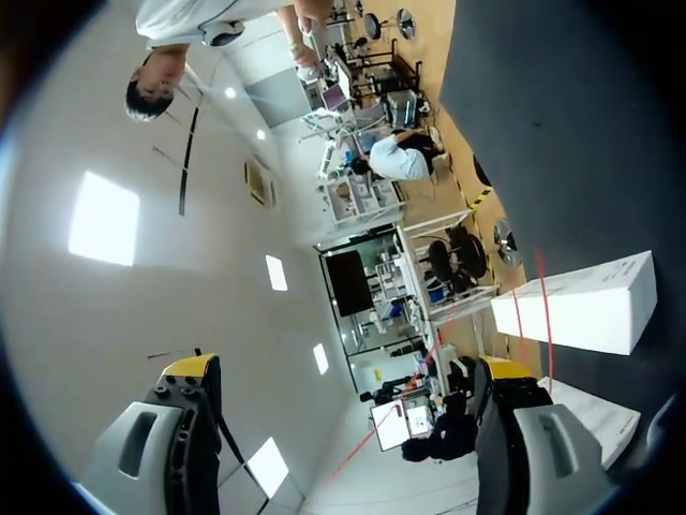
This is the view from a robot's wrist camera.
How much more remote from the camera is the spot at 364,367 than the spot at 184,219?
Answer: 3.75 m, approximately.
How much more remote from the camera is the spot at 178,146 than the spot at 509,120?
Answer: 1.49 m, approximately.
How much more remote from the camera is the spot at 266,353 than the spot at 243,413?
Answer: 0.91 m, approximately.
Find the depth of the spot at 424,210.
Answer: Depth: 3.26 m.
